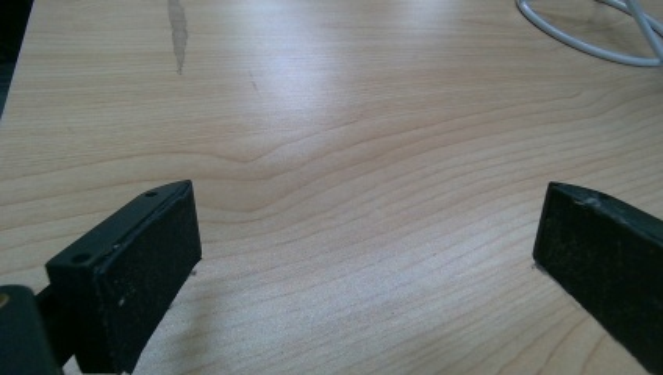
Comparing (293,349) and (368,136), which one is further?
(368,136)

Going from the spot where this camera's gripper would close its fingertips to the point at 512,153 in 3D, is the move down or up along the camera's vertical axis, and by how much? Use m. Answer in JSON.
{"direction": "up", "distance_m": 0.024}

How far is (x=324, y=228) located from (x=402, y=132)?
0.071 metres

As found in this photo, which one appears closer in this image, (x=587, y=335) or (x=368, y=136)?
(x=587, y=335)

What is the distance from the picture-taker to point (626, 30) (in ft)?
0.987

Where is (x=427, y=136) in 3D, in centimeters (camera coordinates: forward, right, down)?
(17.0, 4.9, -2.5)

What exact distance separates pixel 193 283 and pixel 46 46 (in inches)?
6.05

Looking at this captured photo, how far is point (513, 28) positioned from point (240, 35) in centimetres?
21.2

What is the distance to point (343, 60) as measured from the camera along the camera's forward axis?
0.660ft

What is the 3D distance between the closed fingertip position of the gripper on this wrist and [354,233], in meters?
0.020

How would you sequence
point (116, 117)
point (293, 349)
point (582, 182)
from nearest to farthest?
point (293, 349)
point (116, 117)
point (582, 182)

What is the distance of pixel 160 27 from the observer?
0.634ft

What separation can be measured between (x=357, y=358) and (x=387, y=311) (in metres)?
0.018

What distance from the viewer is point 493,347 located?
11.1 centimetres

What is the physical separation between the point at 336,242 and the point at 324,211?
0.014 meters

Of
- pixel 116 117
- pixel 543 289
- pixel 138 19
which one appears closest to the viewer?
pixel 543 289

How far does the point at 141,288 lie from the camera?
6.5cm

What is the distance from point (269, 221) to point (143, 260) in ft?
0.209

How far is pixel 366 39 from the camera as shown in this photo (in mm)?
219

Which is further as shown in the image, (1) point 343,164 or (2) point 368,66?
(2) point 368,66

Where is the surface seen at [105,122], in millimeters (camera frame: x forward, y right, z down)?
(145, -97, -28)

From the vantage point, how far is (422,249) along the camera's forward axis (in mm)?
130

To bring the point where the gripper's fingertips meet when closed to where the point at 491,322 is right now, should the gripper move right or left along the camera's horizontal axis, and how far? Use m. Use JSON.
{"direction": "right", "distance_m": 0.045}

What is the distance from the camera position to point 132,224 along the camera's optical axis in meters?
0.065

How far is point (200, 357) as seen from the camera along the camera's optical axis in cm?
9.7

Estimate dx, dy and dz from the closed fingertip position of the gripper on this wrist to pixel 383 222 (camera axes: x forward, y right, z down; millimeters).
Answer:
(22, 11, 8)

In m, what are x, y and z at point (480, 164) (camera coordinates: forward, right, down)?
(0.164, 0.073, -0.011)
